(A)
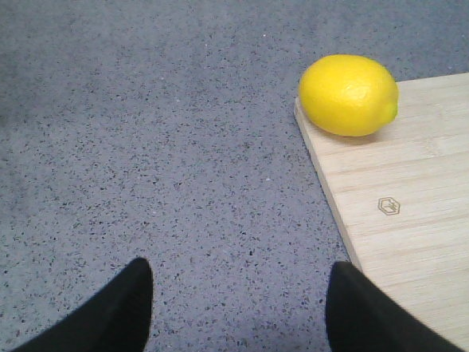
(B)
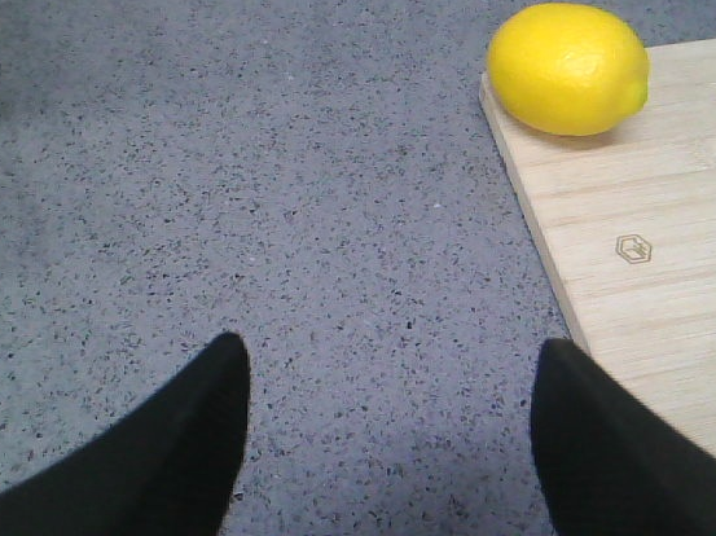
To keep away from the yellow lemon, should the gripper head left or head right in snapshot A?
left
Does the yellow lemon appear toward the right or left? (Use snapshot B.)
right
